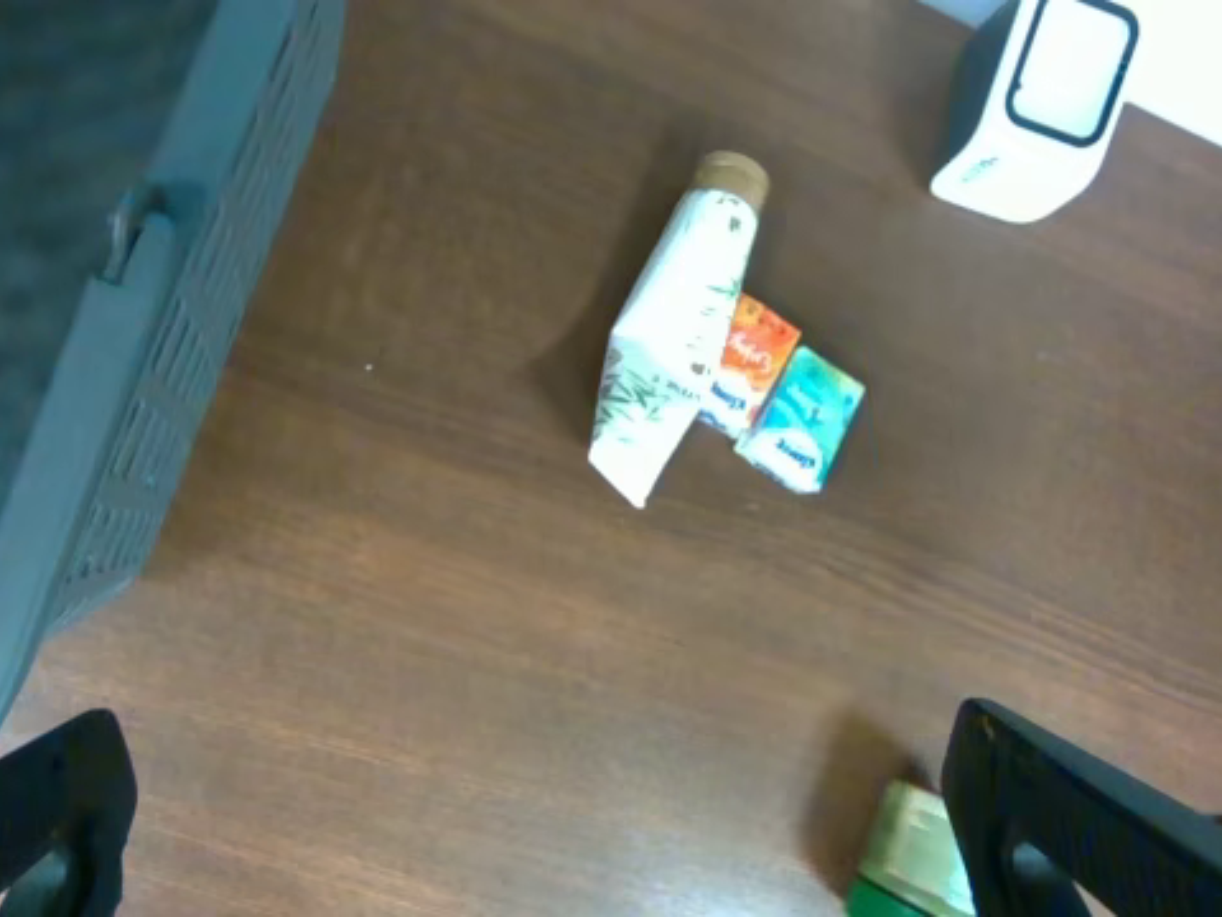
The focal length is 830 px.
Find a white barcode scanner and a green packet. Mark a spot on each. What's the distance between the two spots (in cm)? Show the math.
White barcode scanner: at (1037, 98), depth ~ 51.3 cm
Green packet: at (793, 441), depth ~ 48.8 cm
Gap in the image plane ~ 27.0 cm
Depth gap = 51.3 - 48.8 = 2.5 cm
Distance = sqrt(gap in the image plane**2 + depth gap**2) = sqrt(27.0**2 + 2.5**2) = 27.1 cm
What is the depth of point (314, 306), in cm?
47.0
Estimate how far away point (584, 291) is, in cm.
50.5
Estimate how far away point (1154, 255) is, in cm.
60.4
